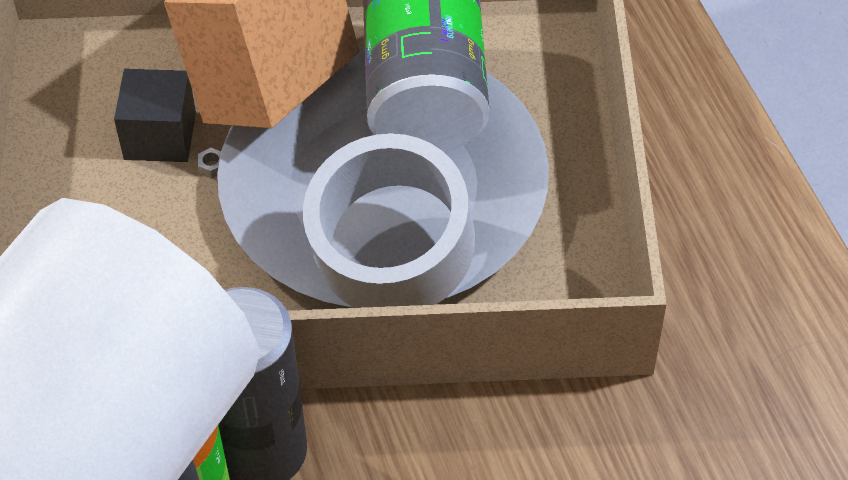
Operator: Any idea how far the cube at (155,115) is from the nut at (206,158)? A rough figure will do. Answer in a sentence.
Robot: It's about 0.05 m.
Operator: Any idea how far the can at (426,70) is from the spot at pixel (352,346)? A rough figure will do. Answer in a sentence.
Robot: It's about 0.17 m.
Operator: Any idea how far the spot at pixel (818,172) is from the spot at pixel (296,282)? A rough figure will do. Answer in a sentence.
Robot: It's about 1.05 m.
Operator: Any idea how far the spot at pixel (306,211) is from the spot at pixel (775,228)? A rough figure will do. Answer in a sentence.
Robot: It's about 0.30 m.
